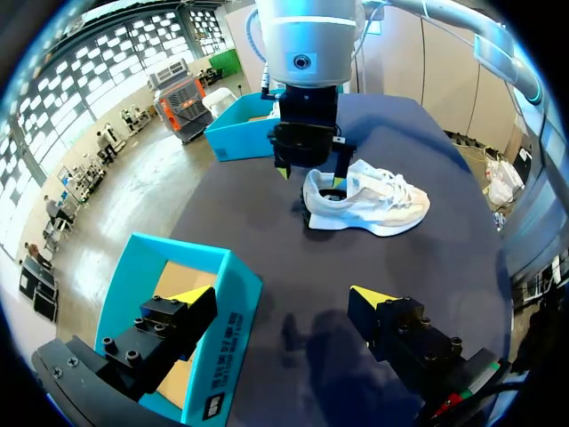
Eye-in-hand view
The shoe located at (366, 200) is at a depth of 314 mm.
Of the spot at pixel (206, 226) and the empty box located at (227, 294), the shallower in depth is the empty box located at (227, 294).
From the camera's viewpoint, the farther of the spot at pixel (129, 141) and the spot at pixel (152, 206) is the spot at pixel (129, 141).
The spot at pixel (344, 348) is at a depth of 252 mm.
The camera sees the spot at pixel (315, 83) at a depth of 146 mm.
